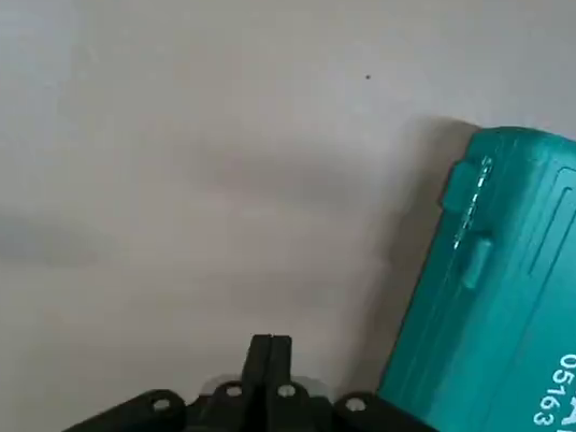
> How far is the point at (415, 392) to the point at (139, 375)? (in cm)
20.5 cm
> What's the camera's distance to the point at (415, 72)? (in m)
0.295 m
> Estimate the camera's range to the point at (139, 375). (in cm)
29.7 cm
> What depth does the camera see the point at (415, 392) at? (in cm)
31.2 cm
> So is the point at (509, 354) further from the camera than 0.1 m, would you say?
yes
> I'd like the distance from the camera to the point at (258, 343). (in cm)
14.3 cm
